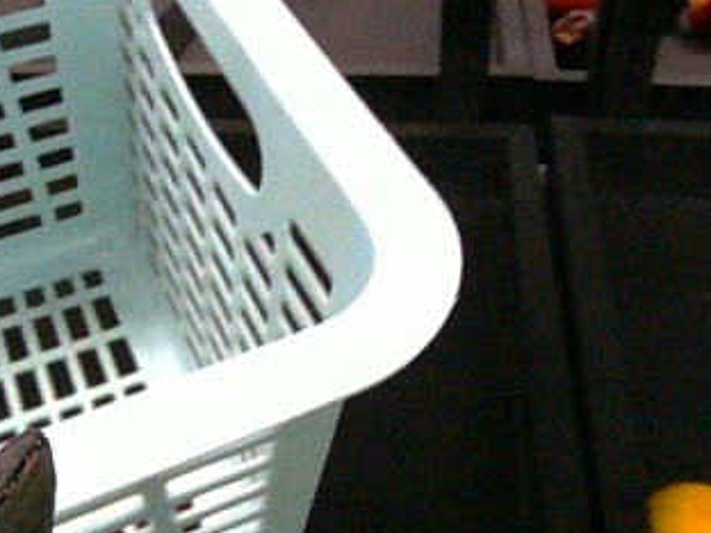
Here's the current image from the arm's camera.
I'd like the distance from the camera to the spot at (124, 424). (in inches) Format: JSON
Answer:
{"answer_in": 6.2}
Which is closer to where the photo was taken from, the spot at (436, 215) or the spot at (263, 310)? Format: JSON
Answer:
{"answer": "spot at (436, 215)"}
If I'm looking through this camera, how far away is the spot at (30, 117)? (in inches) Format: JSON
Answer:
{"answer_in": 14.9}
